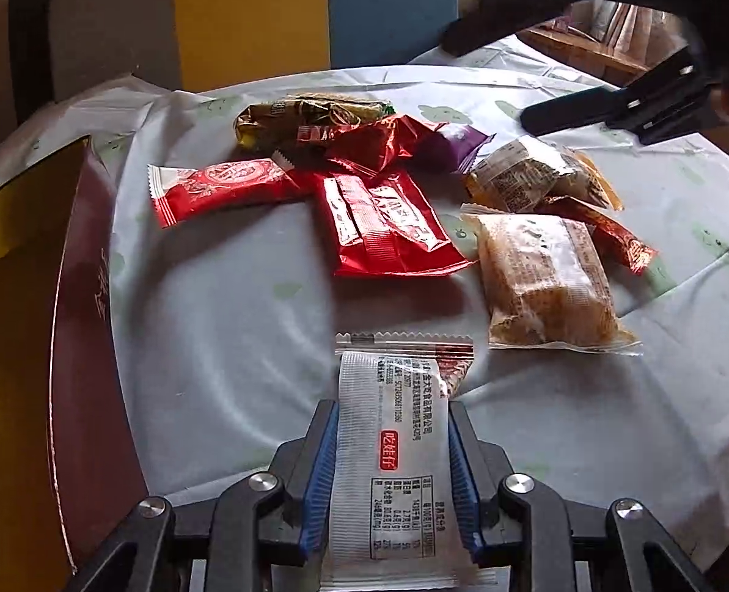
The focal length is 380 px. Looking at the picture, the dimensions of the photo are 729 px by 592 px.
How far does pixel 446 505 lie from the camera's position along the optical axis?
93mm

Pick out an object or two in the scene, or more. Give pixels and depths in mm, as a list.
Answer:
- tablecloth [227,325]: 151 mm
- gold-lined box [86,313]: 114 mm

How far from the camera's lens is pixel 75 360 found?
9.1 cm

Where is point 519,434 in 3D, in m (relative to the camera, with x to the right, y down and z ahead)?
(0.055, 0.049, 0.120)

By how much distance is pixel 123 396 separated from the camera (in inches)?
5.03

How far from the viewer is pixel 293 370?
137mm

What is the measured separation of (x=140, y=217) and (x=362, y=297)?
0.164 metres

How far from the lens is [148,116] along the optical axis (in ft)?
1.054

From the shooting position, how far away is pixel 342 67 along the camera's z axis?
33.00 inches

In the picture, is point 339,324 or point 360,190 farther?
point 360,190

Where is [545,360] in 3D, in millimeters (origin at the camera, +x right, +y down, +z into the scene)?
(74, 26, 140)

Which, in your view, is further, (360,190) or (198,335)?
(360,190)

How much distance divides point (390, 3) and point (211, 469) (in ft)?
3.415

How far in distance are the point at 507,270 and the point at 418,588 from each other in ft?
0.404

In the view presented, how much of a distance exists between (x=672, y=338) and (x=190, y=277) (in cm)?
24.9

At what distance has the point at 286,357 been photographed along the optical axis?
14.1 cm

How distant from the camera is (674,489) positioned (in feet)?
0.320

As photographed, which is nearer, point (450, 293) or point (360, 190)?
point (450, 293)
